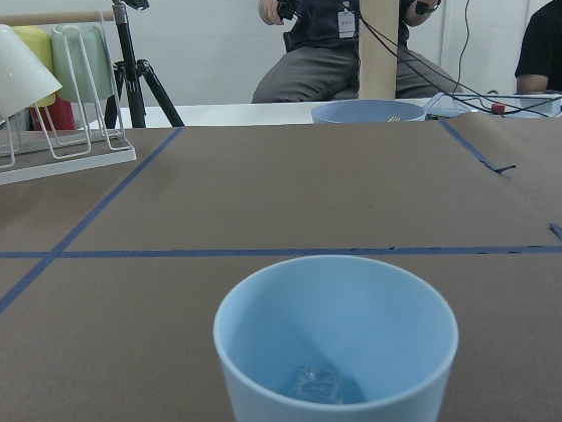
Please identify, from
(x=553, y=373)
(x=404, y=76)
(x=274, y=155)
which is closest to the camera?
(x=553, y=373)

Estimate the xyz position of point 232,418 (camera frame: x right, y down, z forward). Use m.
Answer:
(-0.023, 0.098, 0.223)

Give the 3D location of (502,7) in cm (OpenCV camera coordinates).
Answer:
(113.7, -104.7, 237.3)

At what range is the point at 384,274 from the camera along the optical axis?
179mm

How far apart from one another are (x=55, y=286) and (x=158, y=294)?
78 millimetres

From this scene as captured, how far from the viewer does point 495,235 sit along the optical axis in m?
0.372

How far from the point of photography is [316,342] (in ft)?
0.631

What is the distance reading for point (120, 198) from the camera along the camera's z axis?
1.572 feet

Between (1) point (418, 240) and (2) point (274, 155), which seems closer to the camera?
(1) point (418, 240)

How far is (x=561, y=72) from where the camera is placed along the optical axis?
1.553 m

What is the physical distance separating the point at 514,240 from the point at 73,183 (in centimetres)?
44.8

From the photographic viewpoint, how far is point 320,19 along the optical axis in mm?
1578

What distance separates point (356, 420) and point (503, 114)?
1.043 meters

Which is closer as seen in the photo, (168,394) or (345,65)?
(168,394)

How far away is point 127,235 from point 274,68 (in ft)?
3.994

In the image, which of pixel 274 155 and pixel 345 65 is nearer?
pixel 274 155

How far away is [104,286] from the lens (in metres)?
0.332

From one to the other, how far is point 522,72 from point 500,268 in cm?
152.4

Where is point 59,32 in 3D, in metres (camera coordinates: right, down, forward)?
(-0.261, -0.211, 0.553)

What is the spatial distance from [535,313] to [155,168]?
16.83 inches

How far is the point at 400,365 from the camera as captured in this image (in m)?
0.179

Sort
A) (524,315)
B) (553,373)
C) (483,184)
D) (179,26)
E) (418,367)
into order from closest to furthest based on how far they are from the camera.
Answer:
1. (418,367)
2. (553,373)
3. (524,315)
4. (483,184)
5. (179,26)

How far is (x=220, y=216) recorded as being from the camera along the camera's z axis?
1.411ft
